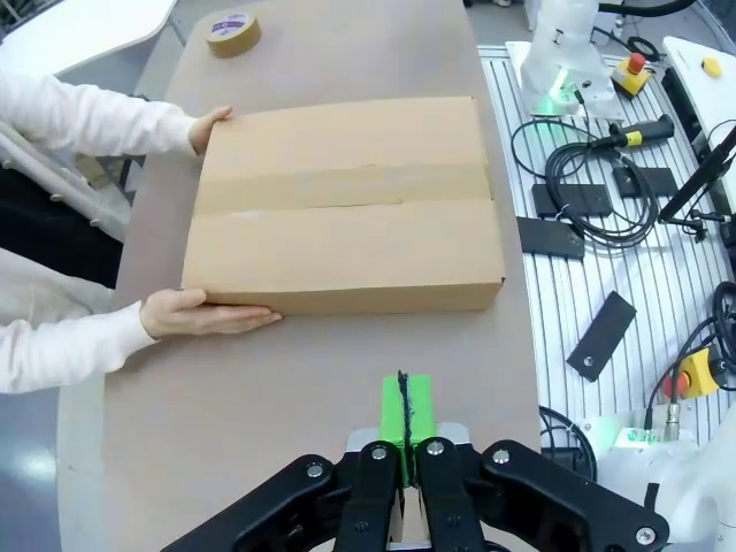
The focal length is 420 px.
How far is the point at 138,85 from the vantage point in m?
2.022

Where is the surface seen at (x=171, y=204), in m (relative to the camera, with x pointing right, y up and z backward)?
(-0.310, 0.123, -0.606)

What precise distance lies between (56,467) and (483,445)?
1837mm

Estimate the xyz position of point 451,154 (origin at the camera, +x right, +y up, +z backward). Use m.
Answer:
(0.098, 0.146, -0.460)

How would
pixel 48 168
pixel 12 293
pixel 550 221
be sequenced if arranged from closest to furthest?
pixel 12 293
pixel 48 168
pixel 550 221

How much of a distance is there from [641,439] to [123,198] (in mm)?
1990

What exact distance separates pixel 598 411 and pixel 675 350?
7.67 inches

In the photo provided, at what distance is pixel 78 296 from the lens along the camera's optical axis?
55.0 centimetres

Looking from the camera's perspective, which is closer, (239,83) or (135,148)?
(135,148)

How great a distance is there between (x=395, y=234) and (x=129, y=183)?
1.648 m

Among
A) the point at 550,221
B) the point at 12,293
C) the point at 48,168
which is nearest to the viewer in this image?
the point at 12,293

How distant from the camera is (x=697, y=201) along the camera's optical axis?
63.6 cm

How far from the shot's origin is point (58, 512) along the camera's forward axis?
1.255 m

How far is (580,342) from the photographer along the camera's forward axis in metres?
0.609

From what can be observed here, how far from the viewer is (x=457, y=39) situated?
663mm

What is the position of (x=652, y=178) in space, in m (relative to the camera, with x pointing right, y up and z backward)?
(0.571, 0.205, -0.677)

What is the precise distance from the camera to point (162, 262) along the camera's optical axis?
0.573m

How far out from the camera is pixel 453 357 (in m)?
0.489

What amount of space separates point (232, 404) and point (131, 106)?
0.465 m

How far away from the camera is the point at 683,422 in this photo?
0.533 m

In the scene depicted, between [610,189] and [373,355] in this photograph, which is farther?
[610,189]

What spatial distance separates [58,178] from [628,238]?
0.974 meters

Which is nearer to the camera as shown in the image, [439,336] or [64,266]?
[439,336]
